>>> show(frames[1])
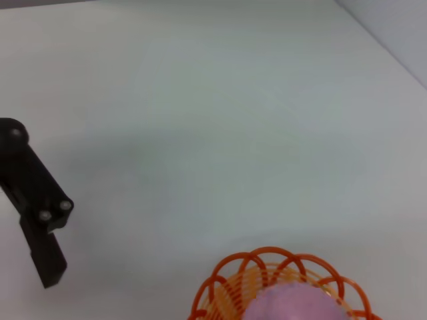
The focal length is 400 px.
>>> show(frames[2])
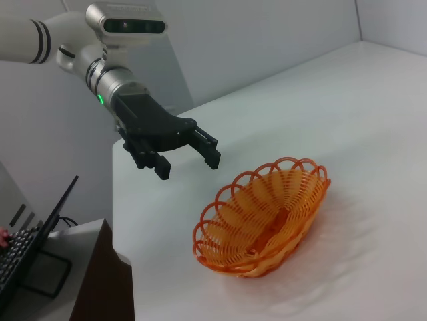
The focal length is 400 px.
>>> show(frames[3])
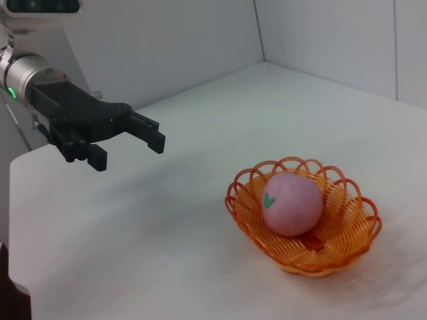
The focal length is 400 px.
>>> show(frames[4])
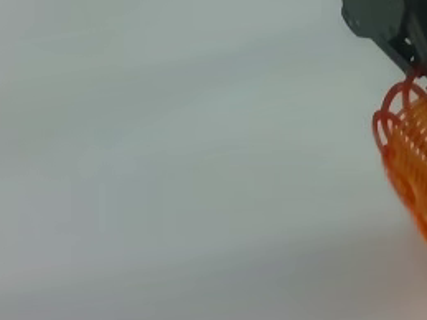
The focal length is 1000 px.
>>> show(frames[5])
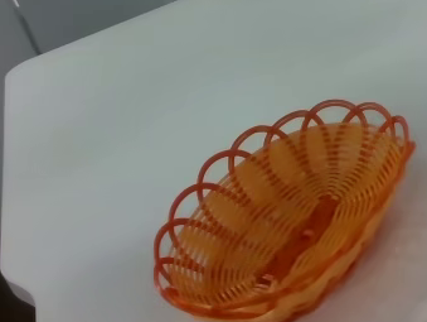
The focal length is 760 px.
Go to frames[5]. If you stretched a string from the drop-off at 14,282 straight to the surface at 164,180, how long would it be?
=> It comes to 0.123 m.
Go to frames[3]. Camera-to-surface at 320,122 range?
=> It's 0.630 m away.
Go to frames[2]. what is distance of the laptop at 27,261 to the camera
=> 0.924 m from the camera.
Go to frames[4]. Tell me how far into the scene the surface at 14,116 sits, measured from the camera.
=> I'd estimate 0.643 m.
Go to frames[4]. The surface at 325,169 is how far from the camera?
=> Maybe 0.546 m.
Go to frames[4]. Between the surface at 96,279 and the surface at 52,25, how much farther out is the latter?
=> That's about 0.284 m.
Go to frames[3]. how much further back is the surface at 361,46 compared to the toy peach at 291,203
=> The surface at 361,46 is 0.251 m farther back.
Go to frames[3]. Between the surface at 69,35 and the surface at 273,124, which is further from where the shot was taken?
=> The surface at 69,35 is the more distant one.
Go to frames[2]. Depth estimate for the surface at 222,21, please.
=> 0.838 m from the camera.
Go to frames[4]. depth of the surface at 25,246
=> I'd say 0.516 m.
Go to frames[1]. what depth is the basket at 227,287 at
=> Roughly 0.263 m.
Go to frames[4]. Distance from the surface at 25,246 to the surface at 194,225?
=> Straight line: 0.086 m.
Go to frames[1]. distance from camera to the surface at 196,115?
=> It's 0.428 m away.
